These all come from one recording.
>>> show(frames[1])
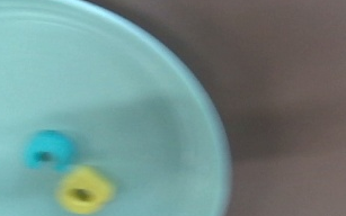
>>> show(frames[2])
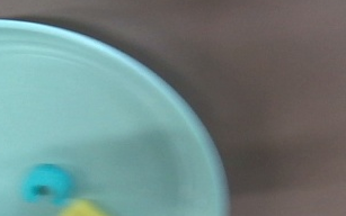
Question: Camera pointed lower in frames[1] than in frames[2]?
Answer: yes

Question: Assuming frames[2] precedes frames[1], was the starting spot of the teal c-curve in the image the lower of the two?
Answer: yes

